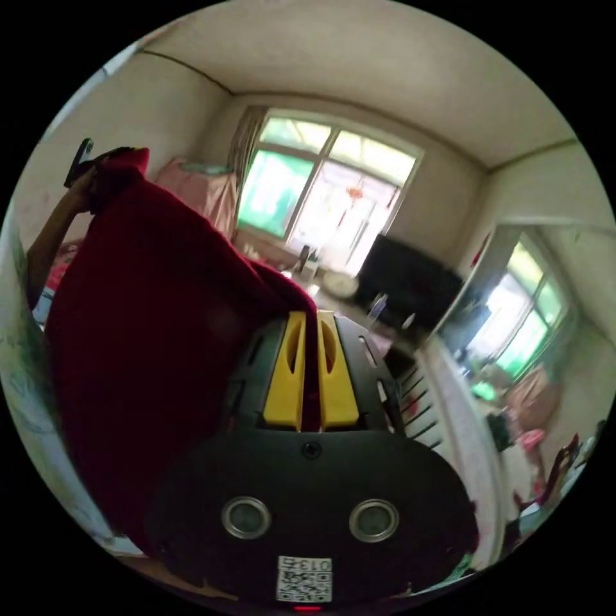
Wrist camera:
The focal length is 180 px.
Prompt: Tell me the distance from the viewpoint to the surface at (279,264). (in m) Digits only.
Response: 2.02

